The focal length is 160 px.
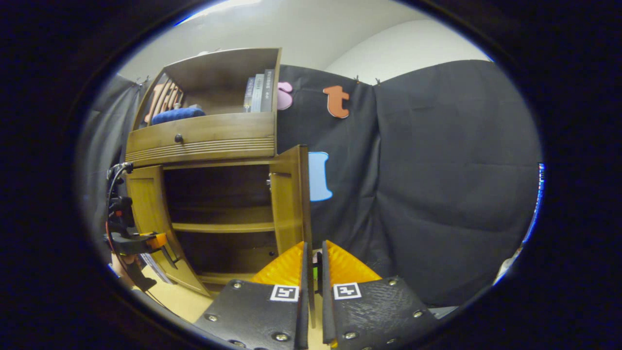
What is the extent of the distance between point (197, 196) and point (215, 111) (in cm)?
50.1

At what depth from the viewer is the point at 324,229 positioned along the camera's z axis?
0.937 m

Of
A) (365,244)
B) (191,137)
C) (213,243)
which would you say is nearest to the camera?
(191,137)

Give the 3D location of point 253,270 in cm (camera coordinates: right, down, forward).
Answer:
(-24.9, 44.9, 53.6)

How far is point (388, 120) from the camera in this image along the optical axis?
91.1 cm

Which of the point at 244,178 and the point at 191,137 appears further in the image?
the point at 244,178

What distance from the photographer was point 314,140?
888mm

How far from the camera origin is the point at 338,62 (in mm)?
1899

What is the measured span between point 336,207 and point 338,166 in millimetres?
285

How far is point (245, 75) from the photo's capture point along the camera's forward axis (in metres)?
0.593

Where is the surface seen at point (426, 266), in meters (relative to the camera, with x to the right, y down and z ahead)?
(0.659, 0.569, 0.568)

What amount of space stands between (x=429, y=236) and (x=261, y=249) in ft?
2.987

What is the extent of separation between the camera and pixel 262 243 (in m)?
0.748

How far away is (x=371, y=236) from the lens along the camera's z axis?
41.11 inches

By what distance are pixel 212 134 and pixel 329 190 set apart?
716 millimetres

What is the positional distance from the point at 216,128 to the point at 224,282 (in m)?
0.617

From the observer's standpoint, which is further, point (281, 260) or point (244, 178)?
point (244, 178)

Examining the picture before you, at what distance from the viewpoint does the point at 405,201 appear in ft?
2.594

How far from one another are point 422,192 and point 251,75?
115.3cm

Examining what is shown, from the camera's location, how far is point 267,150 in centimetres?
38.5

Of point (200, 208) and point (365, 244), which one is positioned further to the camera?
point (365, 244)

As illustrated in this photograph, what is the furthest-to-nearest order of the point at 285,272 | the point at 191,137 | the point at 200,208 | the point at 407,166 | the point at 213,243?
the point at 407,166 → the point at 213,243 → the point at 200,208 → the point at 191,137 → the point at 285,272

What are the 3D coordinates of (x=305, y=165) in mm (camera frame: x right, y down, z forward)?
(-5, -15, 153)
